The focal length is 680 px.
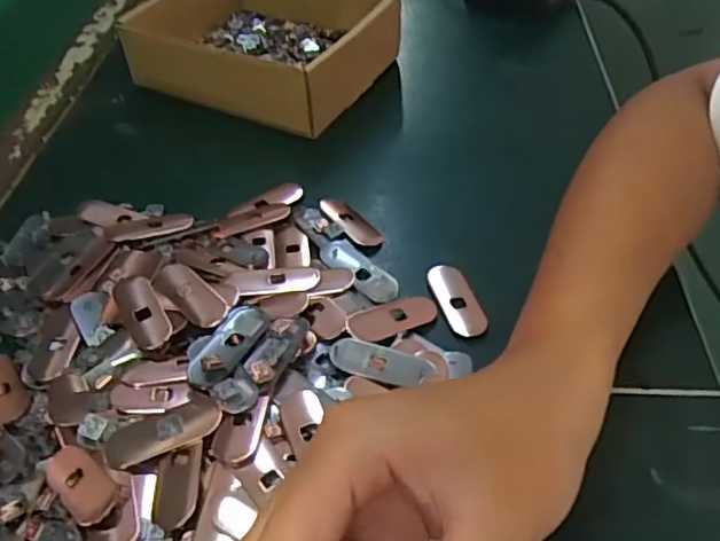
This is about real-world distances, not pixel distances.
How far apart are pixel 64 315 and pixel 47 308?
0.013 meters

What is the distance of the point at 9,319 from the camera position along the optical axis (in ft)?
1.146

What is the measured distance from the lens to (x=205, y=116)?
19.24 inches

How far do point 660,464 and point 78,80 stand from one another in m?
0.485

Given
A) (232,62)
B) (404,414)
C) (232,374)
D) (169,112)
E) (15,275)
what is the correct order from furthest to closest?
(169,112) > (232,62) > (15,275) > (232,374) > (404,414)

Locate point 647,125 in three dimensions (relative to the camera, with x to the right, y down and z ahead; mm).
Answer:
(145, -73, 341)

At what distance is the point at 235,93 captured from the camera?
46.4 cm

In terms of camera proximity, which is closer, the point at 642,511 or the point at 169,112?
the point at 642,511

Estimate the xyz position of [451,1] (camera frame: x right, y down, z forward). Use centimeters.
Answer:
(8.4, -24.8, 62.4)

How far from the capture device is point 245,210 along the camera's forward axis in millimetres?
404

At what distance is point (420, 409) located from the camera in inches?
7.65

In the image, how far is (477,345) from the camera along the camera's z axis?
327 mm

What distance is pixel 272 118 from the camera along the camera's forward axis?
18.34 inches

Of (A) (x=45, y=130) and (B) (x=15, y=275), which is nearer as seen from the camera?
(B) (x=15, y=275)

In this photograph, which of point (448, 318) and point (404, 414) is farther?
point (448, 318)

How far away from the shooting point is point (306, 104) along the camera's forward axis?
0.441 metres

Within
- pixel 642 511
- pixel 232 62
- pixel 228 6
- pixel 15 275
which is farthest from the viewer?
pixel 228 6

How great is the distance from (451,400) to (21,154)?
1.267ft

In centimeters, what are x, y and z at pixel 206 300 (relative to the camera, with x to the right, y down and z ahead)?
(-7.5, 1.5, 33.3)

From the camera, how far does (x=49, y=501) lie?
269 mm

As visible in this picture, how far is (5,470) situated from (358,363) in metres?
0.157

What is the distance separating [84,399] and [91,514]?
0.058 metres

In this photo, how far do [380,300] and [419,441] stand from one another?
0.167 m
